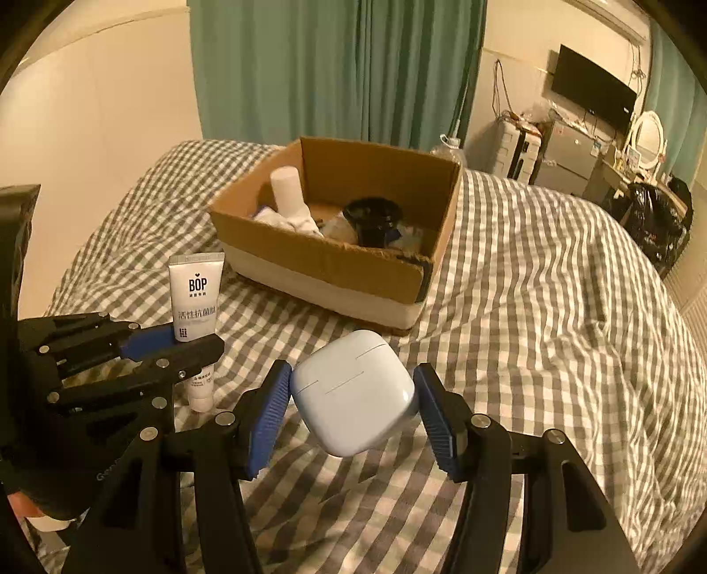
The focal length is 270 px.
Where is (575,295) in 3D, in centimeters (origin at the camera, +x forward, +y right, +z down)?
(25.0, 26.8, -0.2)

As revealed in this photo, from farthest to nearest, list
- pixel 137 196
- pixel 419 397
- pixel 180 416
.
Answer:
pixel 137 196 → pixel 180 416 → pixel 419 397

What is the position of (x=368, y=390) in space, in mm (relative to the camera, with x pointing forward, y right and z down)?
(104, 6, 37)

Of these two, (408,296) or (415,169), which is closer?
(408,296)

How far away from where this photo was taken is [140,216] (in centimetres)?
35.4

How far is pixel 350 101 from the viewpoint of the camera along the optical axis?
1.78 m

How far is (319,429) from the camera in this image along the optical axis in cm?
9.8

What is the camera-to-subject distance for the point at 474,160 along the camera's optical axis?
1903 millimetres

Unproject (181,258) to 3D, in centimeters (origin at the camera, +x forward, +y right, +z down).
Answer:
(12.9, -9.6, -2.2)

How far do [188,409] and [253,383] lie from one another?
71 millimetres

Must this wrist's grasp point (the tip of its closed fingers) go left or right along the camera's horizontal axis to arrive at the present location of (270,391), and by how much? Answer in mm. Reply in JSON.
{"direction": "left", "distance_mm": 30}

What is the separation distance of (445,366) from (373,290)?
9.3 centimetres

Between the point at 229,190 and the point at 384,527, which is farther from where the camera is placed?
the point at 229,190

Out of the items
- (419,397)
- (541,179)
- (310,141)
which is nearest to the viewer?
(419,397)

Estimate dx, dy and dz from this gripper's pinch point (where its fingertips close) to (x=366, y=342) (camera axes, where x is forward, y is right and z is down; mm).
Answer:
(-13, 4, -17)

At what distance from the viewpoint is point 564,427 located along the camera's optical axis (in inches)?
5.33

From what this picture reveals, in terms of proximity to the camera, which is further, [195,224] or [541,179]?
[541,179]

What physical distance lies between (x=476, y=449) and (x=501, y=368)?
16.6 centimetres

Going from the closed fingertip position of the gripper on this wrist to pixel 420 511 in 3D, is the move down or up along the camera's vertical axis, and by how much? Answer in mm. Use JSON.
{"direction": "down", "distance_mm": 78}

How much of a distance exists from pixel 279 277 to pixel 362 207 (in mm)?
115

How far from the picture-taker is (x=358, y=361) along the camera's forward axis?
0.11 metres

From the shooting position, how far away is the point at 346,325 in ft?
0.92

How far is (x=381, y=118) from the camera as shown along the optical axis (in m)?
1.96

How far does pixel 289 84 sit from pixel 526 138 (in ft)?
4.76

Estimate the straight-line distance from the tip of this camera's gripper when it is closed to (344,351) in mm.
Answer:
20

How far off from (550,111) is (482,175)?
1.73 m

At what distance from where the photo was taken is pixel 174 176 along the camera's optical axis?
0.41 meters
